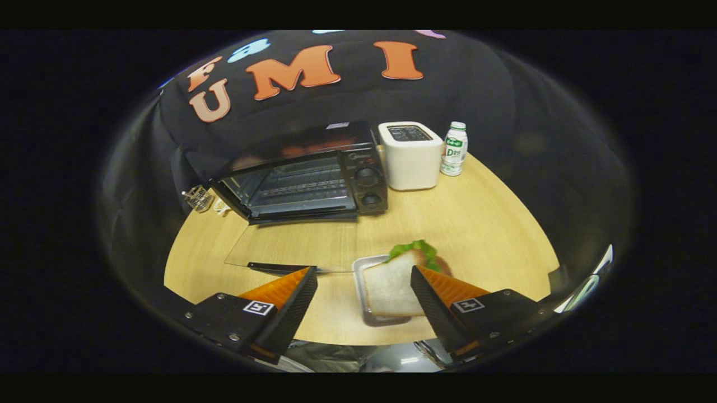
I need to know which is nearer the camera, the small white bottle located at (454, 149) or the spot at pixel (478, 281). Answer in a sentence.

From the camera's viewpoint, the closer of the small white bottle located at (454, 149) and the spot at pixel (478, 281) is the spot at pixel (478, 281).

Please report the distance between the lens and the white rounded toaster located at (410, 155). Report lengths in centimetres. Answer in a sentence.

The white rounded toaster located at (410, 155) appears at a camera distance of 35.8 centimetres.

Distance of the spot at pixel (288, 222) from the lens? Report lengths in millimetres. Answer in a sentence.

In camera coordinates, the spot at pixel (288, 222) has a depth of 416 millimetres.

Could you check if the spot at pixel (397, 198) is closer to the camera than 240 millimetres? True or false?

False

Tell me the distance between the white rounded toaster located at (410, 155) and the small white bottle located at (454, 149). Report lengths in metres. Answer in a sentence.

Going straight from the white rounded toaster located at (410, 155) to the small white bottle located at (454, 149) covers 0.141 metres.

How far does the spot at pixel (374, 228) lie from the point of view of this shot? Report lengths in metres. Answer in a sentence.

The spot at pixel (374, 228) is at a depth of 0.375 metres.

